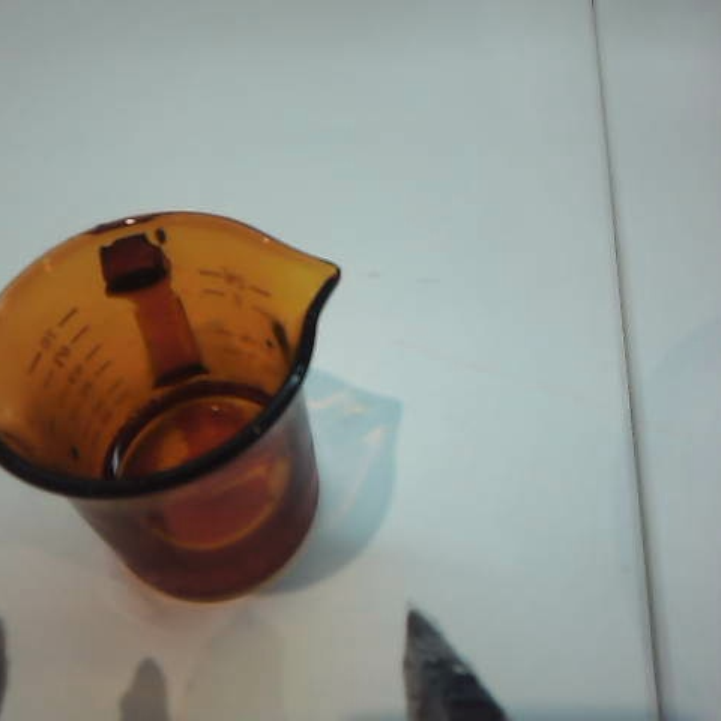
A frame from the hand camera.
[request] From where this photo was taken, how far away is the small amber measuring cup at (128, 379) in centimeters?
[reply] 15.4
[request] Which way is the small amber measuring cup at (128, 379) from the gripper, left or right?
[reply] left
